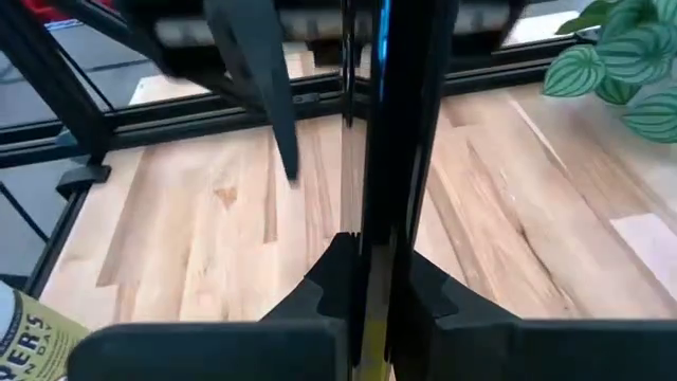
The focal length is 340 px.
1. Please find the distance between the smartphone at (383, 138) and the gripper's fingertips.
a. 2.3 cm
b. 6.0 cm
c. 3.7 cm
d. 9.7 cm
b. 6.0 cm
